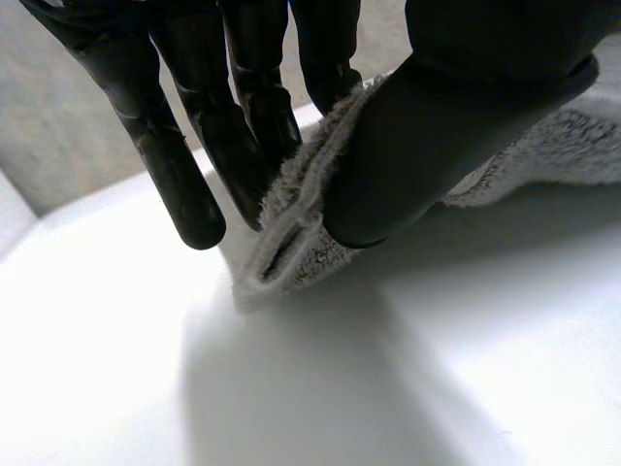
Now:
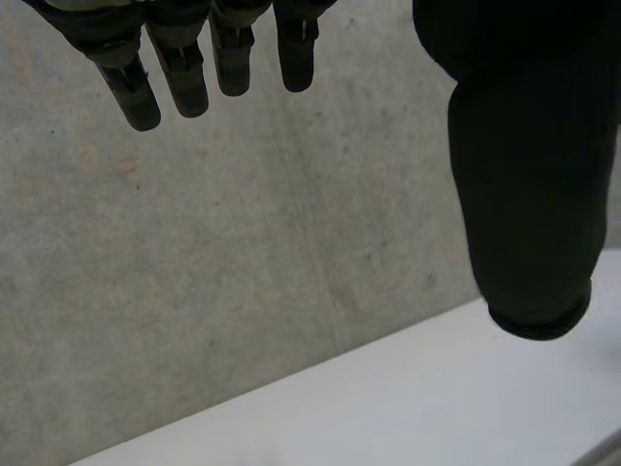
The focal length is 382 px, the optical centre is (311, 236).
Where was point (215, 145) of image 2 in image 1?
out of view
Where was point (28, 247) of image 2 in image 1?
out of view
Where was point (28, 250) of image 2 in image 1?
out of view
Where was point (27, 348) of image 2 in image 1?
[28, 73]
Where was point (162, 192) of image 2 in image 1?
out of view
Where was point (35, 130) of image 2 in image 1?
out of view
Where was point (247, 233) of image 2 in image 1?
out of view
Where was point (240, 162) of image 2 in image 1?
out of view
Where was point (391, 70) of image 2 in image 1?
out of view
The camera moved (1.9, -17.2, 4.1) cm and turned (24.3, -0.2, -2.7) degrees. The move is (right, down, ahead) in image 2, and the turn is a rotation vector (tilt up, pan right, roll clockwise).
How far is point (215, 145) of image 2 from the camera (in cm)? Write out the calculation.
Same point in image 1: out of view, so can't triangulate
Depth ≈ 62.5 cm
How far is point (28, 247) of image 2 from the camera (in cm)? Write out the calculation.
Same point in image 1: out of view, so can't triangulate
Depth ≈ 55.1 cm
